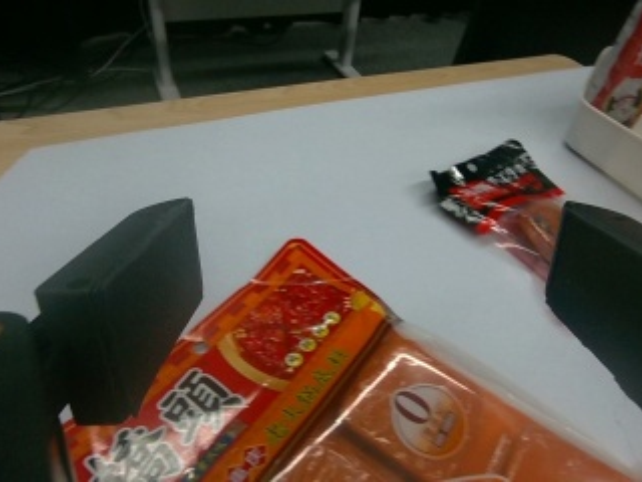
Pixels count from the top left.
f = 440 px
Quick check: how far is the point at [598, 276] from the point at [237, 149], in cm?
31.8 centimeters.
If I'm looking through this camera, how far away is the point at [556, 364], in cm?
24.9 centimeters.
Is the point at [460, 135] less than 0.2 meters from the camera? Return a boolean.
False
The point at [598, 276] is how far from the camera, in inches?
3.2 inches.
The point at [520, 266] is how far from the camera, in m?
0.302 meters.
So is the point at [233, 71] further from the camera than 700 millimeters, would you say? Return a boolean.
True
